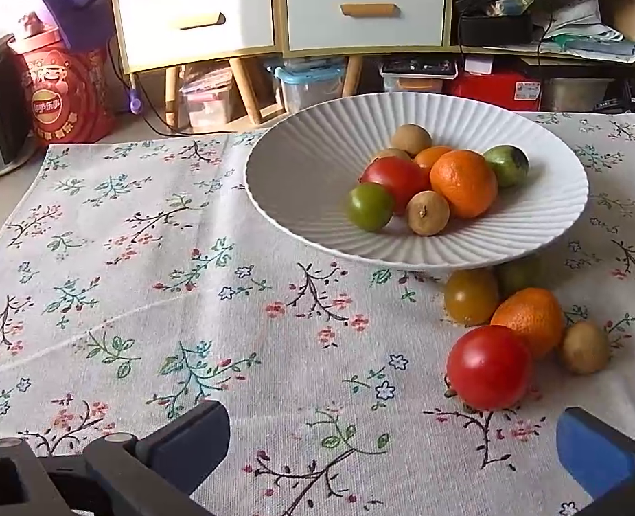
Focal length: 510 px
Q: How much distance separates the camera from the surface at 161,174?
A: 0.393 metres
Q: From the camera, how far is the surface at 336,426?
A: 0.210 metres
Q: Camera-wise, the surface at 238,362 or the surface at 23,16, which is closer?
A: The surface at 238,362
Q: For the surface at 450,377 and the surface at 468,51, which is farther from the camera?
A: The surface at 468,51
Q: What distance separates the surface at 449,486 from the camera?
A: 0.183 metres
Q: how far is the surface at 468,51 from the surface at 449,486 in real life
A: 1.142 metres
